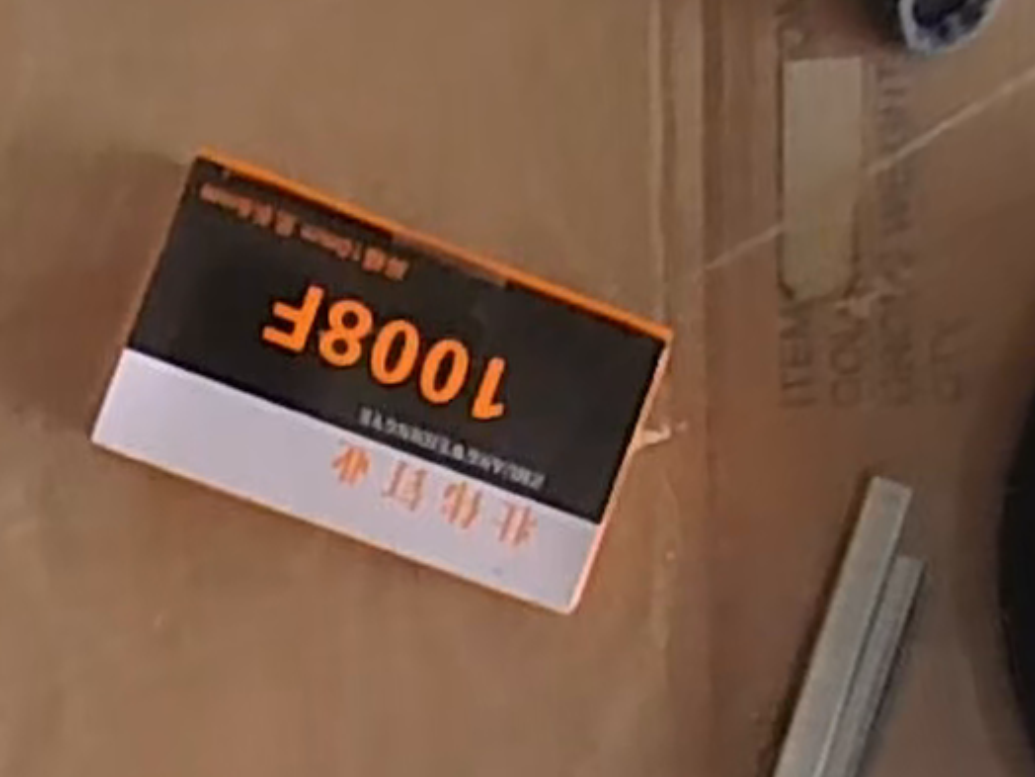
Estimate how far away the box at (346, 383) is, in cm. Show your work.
Opposite edges: (139, 296), (624, 473)
Real size ≈ 10.7 cm
Size in the image = sqrt((624 - 139)^2 + (473 - 296)^2) = 516 px
Focal length ≈ 1580 px
Distance from the camera = focal length * real size / size in the image = 1580 * 10.7 / 516 = 32.8 cm
